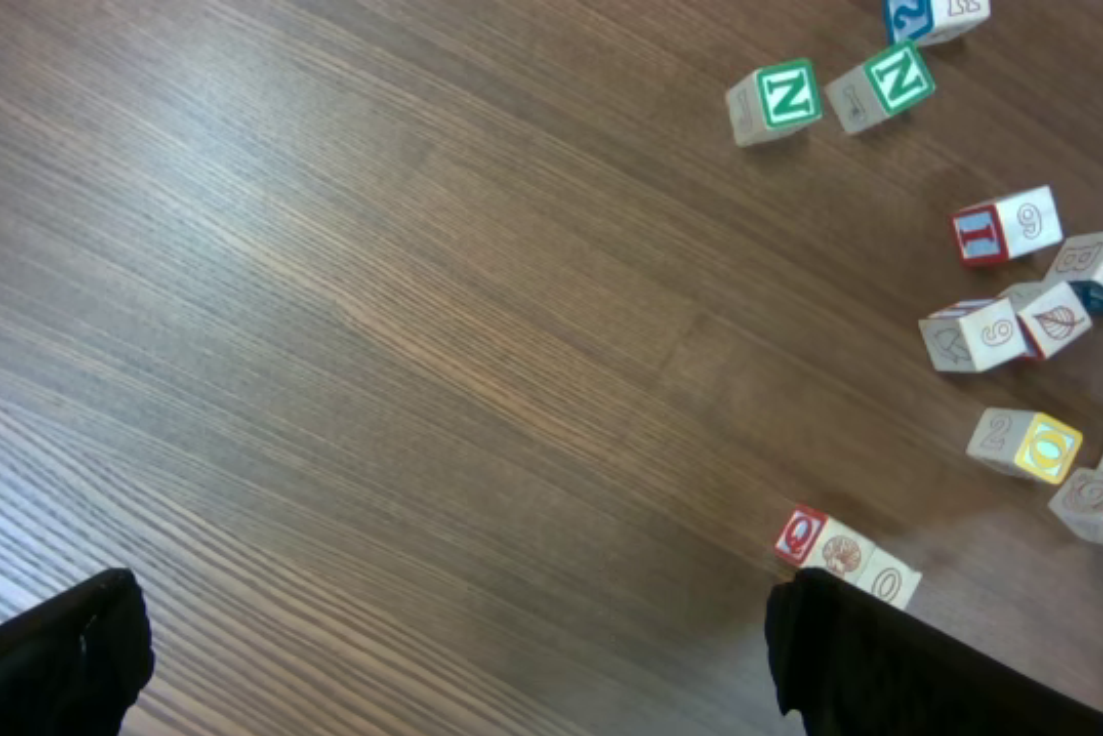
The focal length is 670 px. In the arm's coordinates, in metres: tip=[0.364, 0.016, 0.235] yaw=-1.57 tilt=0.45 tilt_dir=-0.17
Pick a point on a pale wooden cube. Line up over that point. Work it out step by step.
Pale wooden cube: pixel (974, 341)
Where the gripper would land: (426, 429)
Error right in the picture ~ 0.276 m
Error up in the picture ~ 0.047 m
Picture right, in the arm's axes = (cos(yaw), sin(yaw)) = (cos(-1.57), sin(-1.57)) = (0.001, -1.000)
Picture up, in the arm's axes = (-sin(yaw), cos(yaw)) = (1.000, 0.001)
Move = error right * picture right + error up * picture up = 0.276 * (0.001, -1.000) + 0.047 * (1.000, 0.001) = (0.047, -0.276) m
New position = tip + move = (0.364, 0.016) + (0.047, -0.276) = (0.411, -0.260) m
Length of the move = sqrt(0.047**2 + (-0.276)**2) = 0.280 m
Lined up already (within 0.02 m)? 0.280 >= 0.02, so no
